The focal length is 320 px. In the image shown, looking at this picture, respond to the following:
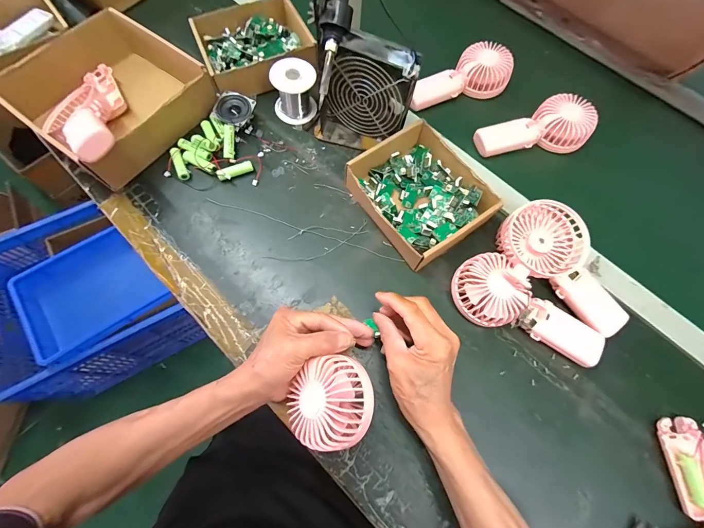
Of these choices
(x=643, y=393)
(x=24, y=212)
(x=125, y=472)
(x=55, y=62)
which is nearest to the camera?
(x=125, y=472)

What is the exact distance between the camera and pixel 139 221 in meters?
0.43

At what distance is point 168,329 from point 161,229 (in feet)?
1.72

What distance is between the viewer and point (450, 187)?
1.447ft

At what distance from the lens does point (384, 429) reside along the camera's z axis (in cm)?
36.7

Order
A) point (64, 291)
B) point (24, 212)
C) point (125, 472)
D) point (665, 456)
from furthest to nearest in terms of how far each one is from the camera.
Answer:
1. point (24, 212)
2. point (64, 291)
3. point (665, 456)
4. point (125, 472)

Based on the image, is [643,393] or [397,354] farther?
[643,393]

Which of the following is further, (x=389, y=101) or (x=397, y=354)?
(x=389, y=101)

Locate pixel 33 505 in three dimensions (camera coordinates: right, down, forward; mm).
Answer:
(-271, 206, 274)

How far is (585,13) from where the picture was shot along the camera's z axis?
59.9 cm

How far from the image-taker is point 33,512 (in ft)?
0.90

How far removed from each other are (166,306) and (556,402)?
811mm

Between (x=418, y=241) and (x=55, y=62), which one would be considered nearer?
(x=418, y=241)

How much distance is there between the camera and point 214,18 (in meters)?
0.51

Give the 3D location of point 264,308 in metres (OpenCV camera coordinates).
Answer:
(-0.110, 0.056, 0.405)

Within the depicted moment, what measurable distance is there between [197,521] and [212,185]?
16.46 inches

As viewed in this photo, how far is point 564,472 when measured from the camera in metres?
0.36

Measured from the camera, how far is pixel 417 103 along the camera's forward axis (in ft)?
1.70

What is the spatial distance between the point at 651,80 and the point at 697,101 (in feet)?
0.27

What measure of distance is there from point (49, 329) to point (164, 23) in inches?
29.68

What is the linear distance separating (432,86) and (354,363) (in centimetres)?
44.8

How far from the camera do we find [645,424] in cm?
37.7

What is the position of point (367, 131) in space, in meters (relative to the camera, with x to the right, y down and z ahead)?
(0.023, -0.197, 0.478)
